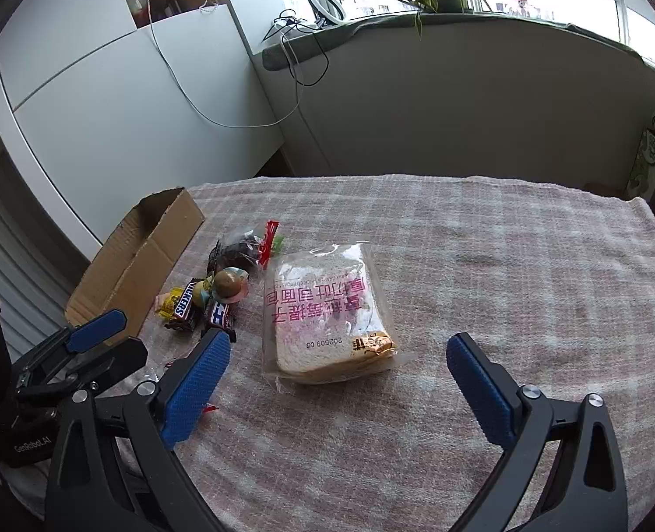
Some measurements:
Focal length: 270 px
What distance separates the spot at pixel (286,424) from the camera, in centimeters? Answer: It's roughly 17.2 centimeters from the lens.
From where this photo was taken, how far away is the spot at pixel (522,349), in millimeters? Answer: Somewhere near 150 millimeters.
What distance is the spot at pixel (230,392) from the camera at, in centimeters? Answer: Depth: 19.9 centimeters.
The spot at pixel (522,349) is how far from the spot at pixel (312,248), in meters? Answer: Looks like 0.218 meters.
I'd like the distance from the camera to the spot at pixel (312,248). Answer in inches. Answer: Close to 11.0 inches.
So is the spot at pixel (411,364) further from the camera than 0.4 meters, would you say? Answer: no
